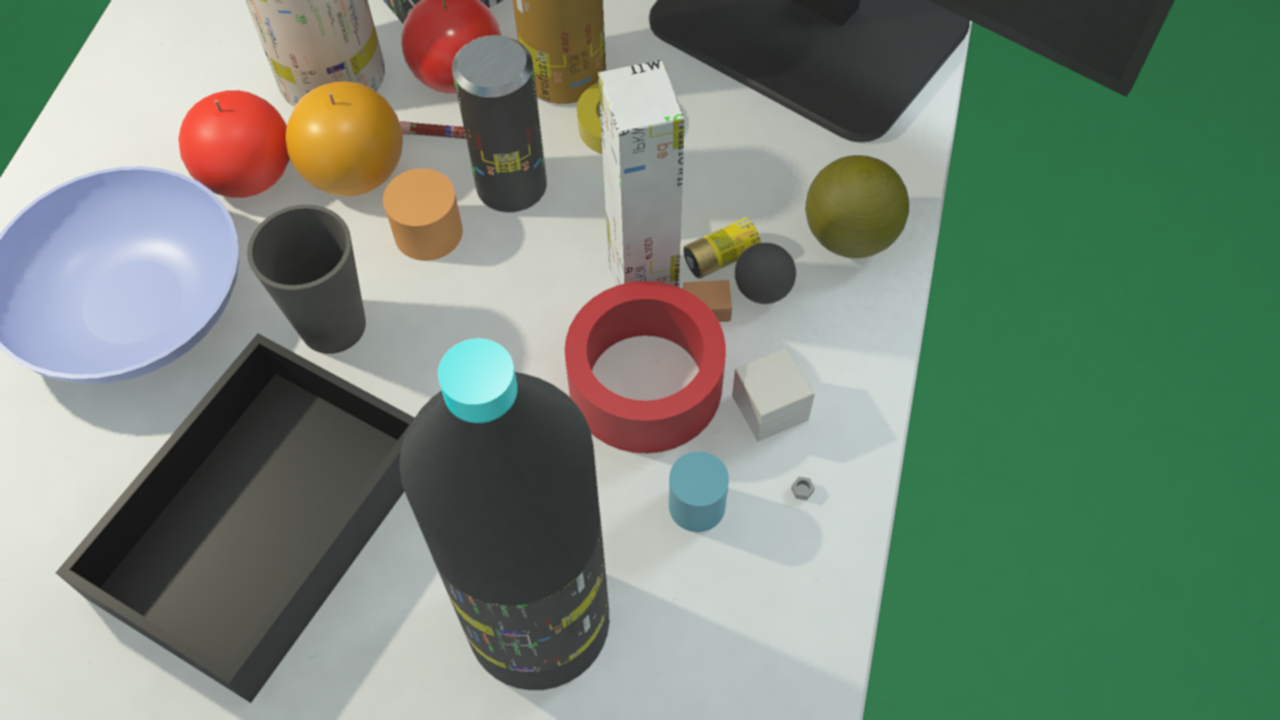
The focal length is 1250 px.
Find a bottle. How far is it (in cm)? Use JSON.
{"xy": [511, 516], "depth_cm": 53.7}
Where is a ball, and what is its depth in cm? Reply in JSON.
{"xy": [857, 206], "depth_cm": 84.2}
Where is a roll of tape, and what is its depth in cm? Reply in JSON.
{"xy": [652, 319], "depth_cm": 84.8}
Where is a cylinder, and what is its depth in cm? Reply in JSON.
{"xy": [698, 491], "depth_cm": 76.4}
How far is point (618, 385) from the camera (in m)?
0.849
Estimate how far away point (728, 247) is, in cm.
87.6
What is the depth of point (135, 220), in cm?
90.4
